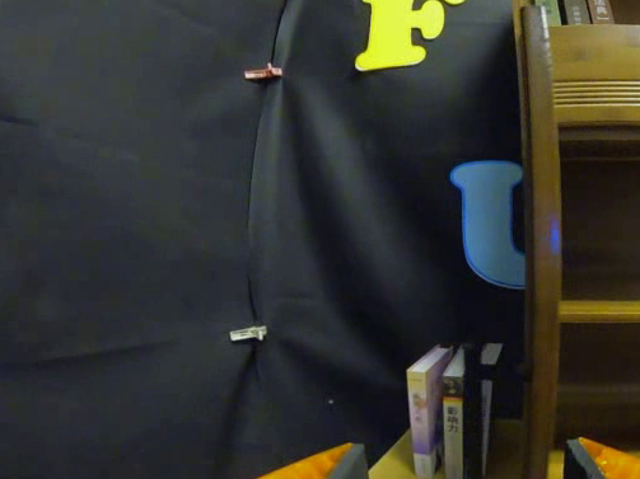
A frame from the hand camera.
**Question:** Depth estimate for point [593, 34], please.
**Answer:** 339 mm.

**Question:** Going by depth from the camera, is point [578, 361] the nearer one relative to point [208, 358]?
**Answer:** Yes.

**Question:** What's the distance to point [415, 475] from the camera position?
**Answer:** 622 mm.

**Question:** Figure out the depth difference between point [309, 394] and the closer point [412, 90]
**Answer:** 141 mm.

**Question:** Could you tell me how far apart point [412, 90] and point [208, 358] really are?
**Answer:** 840 mm.

